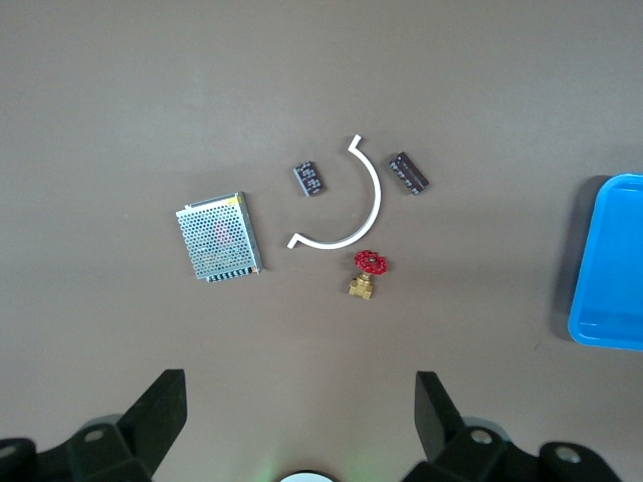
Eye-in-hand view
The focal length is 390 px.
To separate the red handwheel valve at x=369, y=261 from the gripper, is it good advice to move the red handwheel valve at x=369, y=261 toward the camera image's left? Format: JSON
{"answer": "no"}
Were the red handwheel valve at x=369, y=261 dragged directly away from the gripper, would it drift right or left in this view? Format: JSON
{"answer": "right"}
